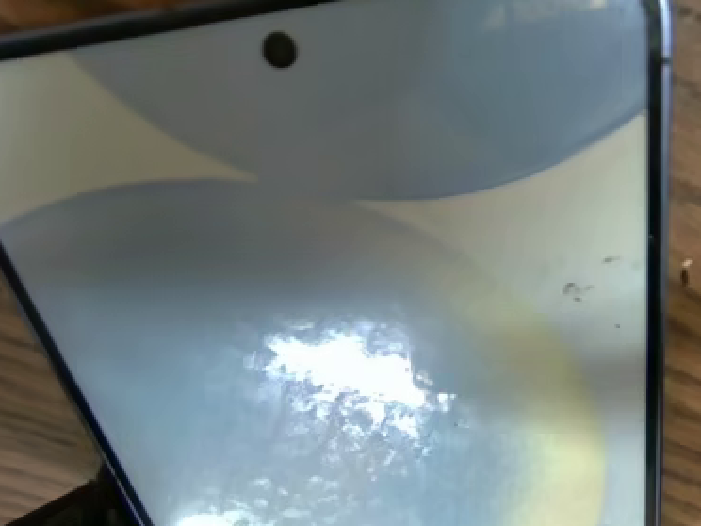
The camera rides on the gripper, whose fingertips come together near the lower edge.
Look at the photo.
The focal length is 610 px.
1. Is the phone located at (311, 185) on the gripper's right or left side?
left
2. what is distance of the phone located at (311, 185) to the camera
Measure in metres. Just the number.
0.068
